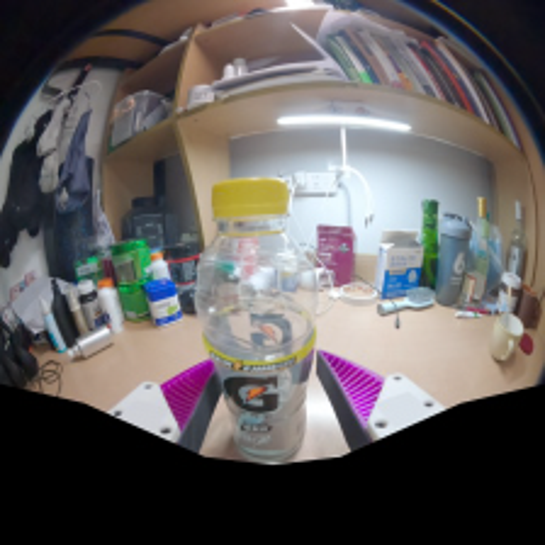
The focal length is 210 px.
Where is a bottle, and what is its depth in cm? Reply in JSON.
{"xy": [259, 332], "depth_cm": 8.6}
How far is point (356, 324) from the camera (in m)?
0.382
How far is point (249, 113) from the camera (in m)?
0.404
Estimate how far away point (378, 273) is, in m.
0.503
